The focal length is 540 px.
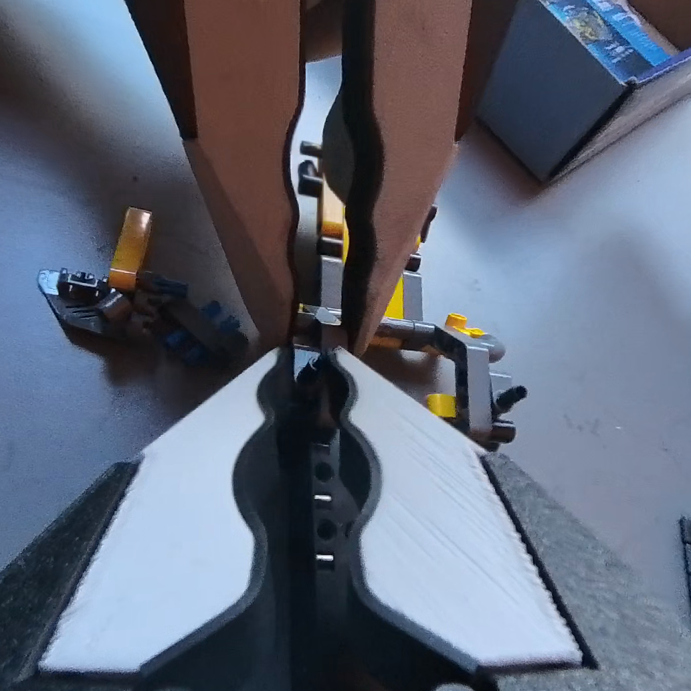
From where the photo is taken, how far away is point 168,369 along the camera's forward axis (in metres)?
0.172

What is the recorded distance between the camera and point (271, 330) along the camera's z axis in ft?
0.497

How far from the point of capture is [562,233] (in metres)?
0.280

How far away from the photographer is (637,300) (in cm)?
27.5

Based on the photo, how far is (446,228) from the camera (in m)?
0.253

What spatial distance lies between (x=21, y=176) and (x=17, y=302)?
0.052 meters

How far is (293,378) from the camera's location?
0.475ft

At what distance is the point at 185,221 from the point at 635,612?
18.6 cm

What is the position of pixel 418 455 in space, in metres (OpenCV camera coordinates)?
(0.013, 0.021, 0.097)

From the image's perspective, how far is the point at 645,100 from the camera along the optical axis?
0.944ft

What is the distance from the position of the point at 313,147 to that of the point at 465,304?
8.8 cm

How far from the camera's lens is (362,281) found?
5.88 inches

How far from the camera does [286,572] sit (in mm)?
145

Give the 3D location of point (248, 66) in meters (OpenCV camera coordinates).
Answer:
(-0.022, -0.059, 0.124)

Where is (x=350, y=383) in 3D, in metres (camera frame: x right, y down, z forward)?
(0.001, 0.010, 0.119)
